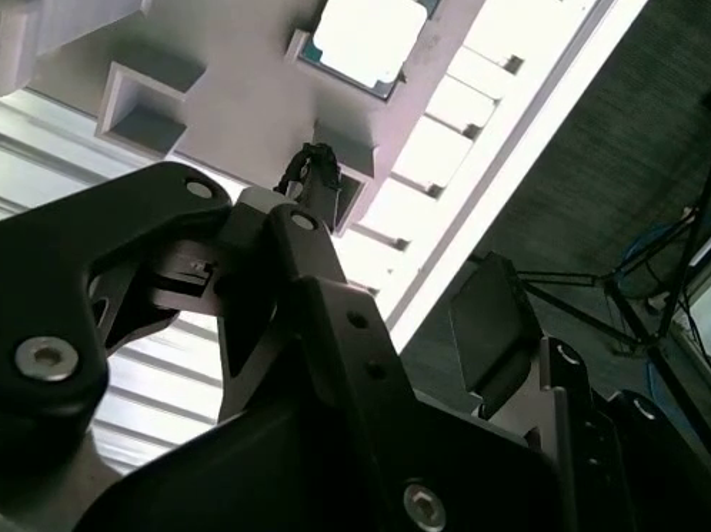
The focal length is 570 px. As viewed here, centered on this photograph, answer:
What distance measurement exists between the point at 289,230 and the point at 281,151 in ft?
0.67

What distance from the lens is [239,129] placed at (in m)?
0.30

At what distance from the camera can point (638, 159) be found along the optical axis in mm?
1196

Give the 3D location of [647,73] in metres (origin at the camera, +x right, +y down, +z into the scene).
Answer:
(0.577, -0.381, 1.098)

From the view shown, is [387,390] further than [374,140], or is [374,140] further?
[374,140]

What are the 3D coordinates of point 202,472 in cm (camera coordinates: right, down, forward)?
(-1.8, 2.4, 6.5)

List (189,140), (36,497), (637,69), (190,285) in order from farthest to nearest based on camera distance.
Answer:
(637,69)
(189,140)
(190,285)
(36,497)

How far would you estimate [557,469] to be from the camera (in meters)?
0.09

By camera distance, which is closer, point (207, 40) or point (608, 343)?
point (207, 40)

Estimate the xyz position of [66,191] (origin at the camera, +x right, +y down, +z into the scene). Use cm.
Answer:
(-16.6, -4.3, 32.5)

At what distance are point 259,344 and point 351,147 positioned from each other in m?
0.20

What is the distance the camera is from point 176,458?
6.7 centimetres

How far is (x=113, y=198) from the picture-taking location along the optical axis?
97mm

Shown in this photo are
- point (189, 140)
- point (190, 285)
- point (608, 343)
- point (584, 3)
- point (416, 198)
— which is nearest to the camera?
point (190, 285)

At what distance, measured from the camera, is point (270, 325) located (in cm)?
10.2

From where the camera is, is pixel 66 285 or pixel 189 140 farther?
pixel 189 140

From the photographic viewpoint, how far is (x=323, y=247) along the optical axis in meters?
0.12

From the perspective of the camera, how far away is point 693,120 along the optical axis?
1148 mm

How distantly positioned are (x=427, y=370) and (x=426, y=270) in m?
1.21

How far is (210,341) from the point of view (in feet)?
1.27

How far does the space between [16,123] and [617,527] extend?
0.34 meters

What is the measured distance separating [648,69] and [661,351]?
1.805ft

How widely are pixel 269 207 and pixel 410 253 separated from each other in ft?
0.76
